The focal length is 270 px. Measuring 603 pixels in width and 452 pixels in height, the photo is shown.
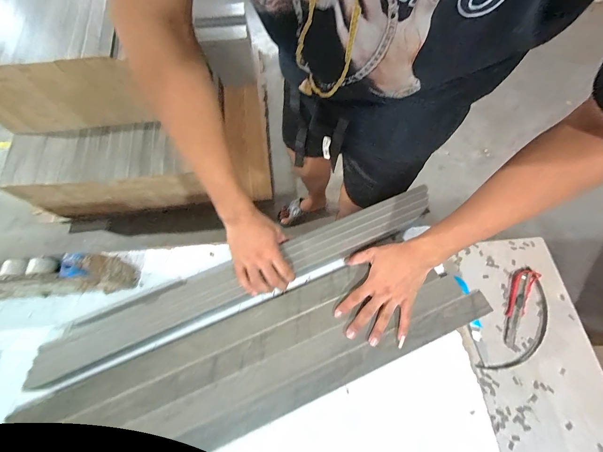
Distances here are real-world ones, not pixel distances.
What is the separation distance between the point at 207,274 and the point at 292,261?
167 millimetres

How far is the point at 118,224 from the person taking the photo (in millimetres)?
1557

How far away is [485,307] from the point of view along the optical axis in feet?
1.68

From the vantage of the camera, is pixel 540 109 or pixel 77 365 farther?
pixel 540 109

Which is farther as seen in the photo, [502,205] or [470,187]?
[470,187]

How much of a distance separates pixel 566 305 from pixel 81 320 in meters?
1.07

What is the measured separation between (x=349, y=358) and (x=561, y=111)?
1917 millimetres

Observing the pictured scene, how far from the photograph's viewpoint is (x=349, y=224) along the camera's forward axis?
1.805 ft

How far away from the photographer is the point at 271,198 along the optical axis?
1.52 metres

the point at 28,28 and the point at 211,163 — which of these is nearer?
the point at 211,163

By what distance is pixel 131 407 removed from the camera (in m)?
0.46

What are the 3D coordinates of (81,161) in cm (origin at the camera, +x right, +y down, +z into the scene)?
(-90.5, -26.8, 113.1)

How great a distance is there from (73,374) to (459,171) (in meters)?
1.95

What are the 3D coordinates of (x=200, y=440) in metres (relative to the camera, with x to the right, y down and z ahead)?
(-0.158, 0.337, 0.431)

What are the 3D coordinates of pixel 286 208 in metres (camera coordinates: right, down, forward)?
(-0.081, -0.094, 1.459)

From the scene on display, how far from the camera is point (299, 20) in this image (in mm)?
317

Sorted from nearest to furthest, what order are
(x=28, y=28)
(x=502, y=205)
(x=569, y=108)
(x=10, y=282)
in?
(x=502, y=205), (x=10, y=282), (x=28, y=28), (x=569, y=108)

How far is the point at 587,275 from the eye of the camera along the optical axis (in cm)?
137.5

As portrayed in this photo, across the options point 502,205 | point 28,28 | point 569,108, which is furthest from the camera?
point 569,108

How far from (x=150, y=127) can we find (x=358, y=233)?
1105mm

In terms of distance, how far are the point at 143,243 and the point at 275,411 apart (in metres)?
1.25

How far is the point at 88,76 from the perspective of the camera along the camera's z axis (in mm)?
1052

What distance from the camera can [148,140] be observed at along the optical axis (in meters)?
1.18
